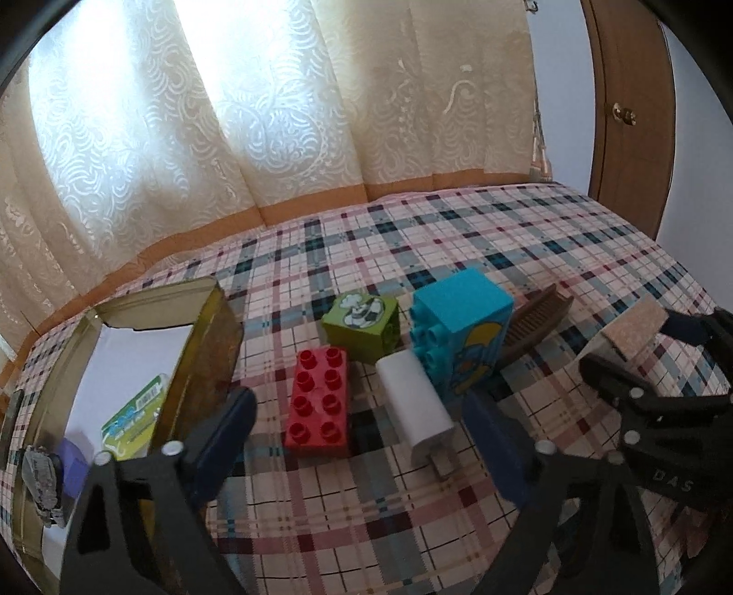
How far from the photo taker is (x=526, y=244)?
0.831ft

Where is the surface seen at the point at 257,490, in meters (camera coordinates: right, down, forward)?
(-0.055, 0.096, 0.123)

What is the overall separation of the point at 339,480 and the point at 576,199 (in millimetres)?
517

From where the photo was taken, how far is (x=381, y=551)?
0.310 feet

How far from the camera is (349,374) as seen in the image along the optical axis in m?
0.174

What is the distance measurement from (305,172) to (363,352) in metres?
0.263

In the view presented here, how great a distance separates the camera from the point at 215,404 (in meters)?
0.155

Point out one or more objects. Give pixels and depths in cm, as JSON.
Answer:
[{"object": "blue block", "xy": [463, 330], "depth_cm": 10.9}, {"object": "green packet", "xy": [135, 419], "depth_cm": 12.3}, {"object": "white charger", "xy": [415, 412], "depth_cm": 11.2}, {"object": "green block", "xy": [362, 327], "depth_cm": 16.0}, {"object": "red brick", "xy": [321, 403], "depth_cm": 14.0}, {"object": "open gold tin", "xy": [209, 348], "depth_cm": 16.1}]

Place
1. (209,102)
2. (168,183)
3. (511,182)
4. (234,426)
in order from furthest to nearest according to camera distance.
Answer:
(511,182) → (168,183) → (209,102) → (234,426)

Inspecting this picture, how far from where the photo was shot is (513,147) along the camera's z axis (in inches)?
13.65

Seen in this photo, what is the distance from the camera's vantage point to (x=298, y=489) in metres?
0.123

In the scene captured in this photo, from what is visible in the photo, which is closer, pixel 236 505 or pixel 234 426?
pixel 234 426

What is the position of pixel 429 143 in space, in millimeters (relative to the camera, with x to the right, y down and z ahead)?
(100, -236, 328)

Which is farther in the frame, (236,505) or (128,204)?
(128,204)

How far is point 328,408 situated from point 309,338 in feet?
0.249

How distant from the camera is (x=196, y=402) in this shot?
0.135 meters

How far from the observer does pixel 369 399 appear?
6.28 inches

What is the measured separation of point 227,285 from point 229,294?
2.1cm
